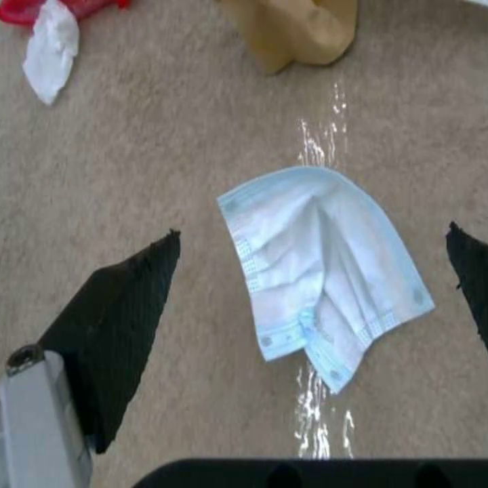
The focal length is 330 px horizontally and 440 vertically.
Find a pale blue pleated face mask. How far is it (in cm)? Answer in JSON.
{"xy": [321, 272], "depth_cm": 22.1}
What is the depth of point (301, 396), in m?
0.230
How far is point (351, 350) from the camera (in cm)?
21.6
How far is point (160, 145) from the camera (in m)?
0.323
